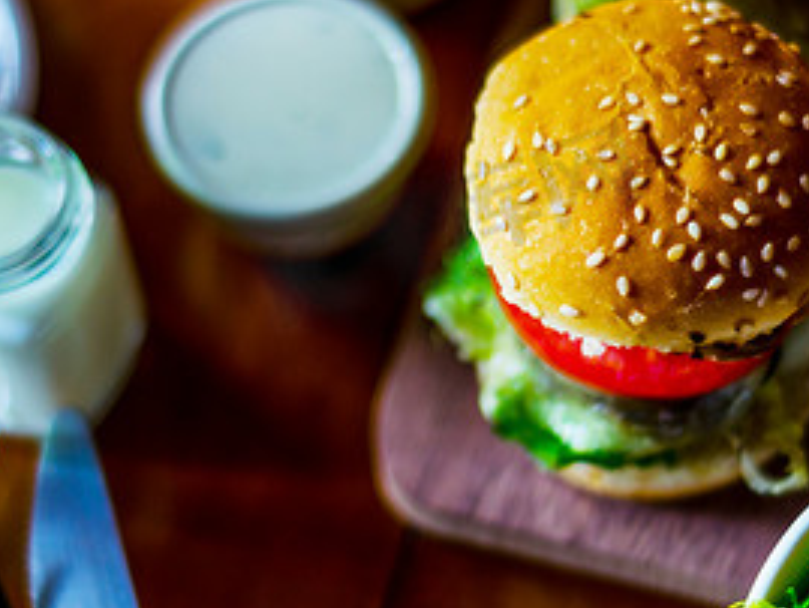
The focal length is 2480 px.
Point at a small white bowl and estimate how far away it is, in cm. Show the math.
Position in the image: (290, 115)
Edges: (142, 100), (428, 127)
Size in pixels = √((428 − 142)² + (127 − 100)²) = 287 px
Actual size ≈ 6.3 cm
Distance = focal length × actual size / size in pixels = 2480 × 6.3 / 287 = 54.4 cm
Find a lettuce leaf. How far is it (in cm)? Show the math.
Position in the image: (581, 410)
Edges: (422, 308), (798, 440)
Size in pixels = √((798 − 422)² + (440 − 308)²) = 398 px
Actual size ≈ 8.2 cm
Distance = focal length × actual size / size in pixels = 2480 × 8.2 / 398 = 51.1 cm
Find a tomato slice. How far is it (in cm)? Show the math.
Position in the image: (627, 362)
Edges: (506, 317), (747, 374)
Size in pixels = √((747 − 506)² + (374 − 317)²) = 248 px
Actual size ≈ 4.8 cm
Distance = focal length × actual size / size in pixels = 2480 × 4.8 / 248 = 48.0 cm
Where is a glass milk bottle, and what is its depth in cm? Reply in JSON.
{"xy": [4, 284], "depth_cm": 48.7}
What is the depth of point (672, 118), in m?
0.460
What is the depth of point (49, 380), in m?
0.505
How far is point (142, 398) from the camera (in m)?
0.525
